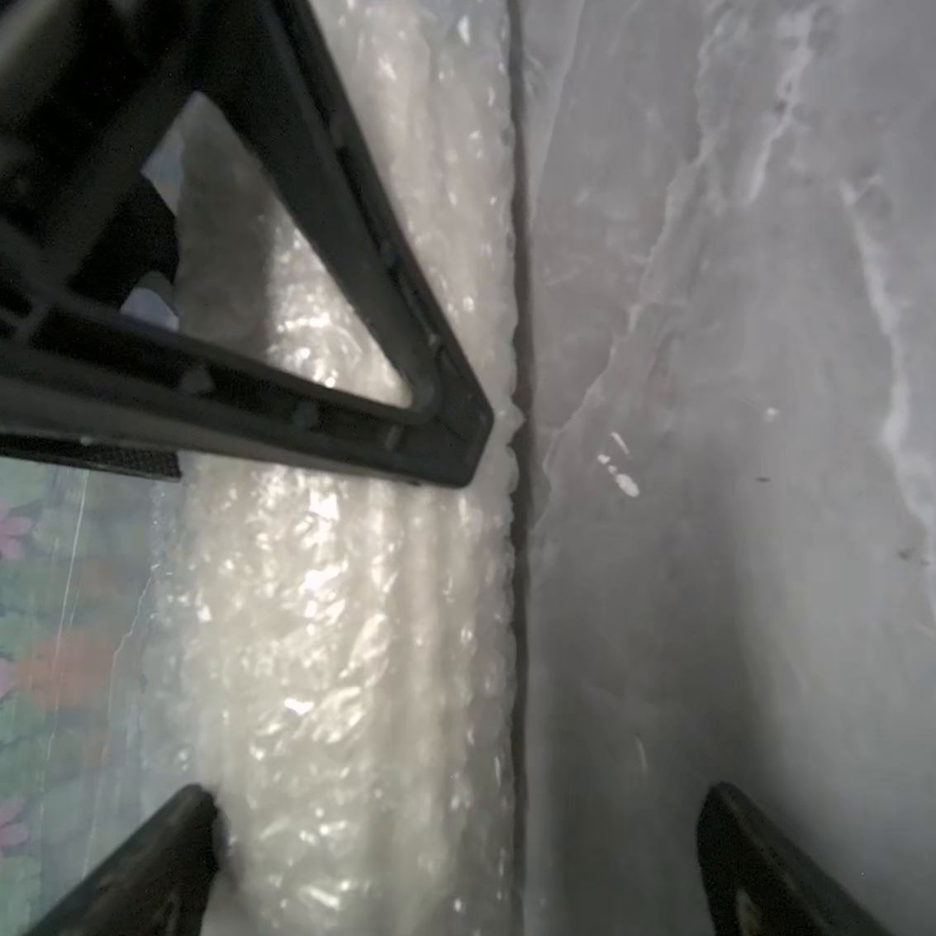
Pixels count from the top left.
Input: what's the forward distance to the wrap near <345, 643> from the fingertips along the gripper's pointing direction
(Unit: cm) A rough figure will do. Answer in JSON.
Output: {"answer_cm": 1}
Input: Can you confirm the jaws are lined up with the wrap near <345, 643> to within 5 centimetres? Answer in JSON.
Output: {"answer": true}
